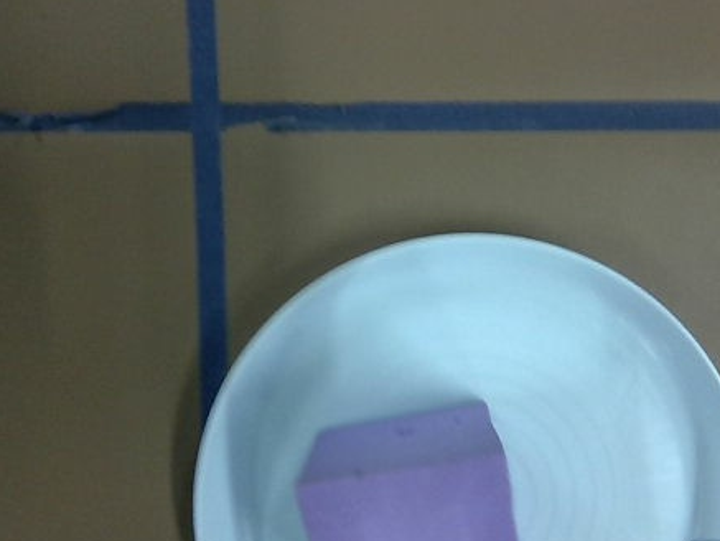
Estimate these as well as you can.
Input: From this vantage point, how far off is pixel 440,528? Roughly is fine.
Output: approx. 21 cm
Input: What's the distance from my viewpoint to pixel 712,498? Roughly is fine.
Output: approx. 25 cm
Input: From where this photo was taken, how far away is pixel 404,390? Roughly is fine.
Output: approx. 26 cm
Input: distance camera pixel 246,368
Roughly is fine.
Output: approx. 25 cm
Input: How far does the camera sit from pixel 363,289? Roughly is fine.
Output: approx. 26 cm
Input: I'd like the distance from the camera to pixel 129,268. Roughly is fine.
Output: approx. 27 cm
